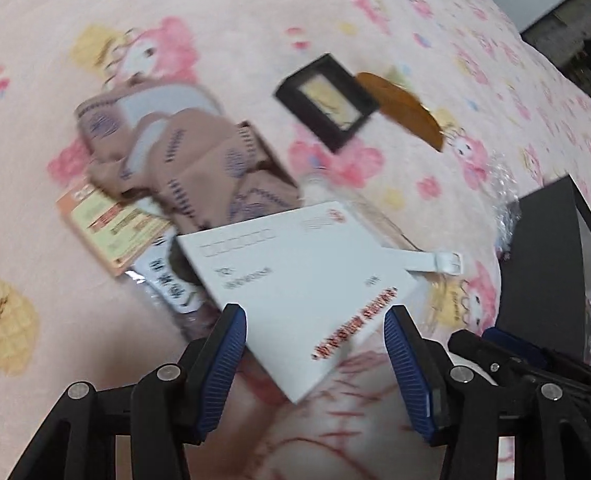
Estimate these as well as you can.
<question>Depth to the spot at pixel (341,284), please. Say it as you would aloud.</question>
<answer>Seven inches</answer>
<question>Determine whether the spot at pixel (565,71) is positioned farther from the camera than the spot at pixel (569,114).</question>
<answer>Yes</answer>
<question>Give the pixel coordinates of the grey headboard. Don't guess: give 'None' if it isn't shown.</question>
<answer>None</answer>
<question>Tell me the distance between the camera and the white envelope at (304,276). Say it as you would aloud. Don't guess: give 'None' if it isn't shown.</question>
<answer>Six inches</answer>
